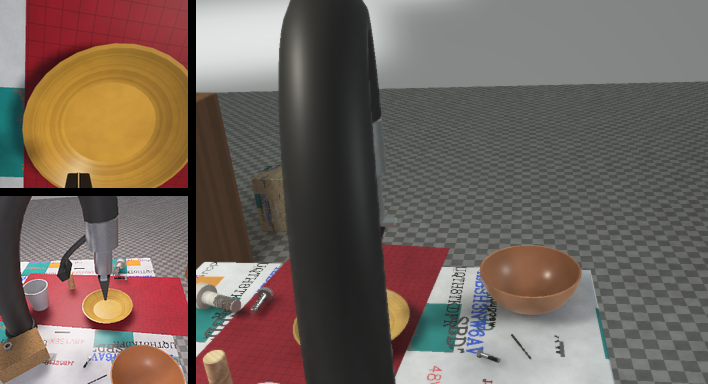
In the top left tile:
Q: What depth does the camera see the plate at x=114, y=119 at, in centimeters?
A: 18.6
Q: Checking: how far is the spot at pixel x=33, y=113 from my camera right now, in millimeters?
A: 158
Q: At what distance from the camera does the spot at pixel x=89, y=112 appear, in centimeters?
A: 18.1
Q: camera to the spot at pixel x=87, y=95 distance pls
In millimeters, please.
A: 175
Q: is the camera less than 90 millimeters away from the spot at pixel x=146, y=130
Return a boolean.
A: False
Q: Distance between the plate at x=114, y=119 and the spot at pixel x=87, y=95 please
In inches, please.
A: 1.4
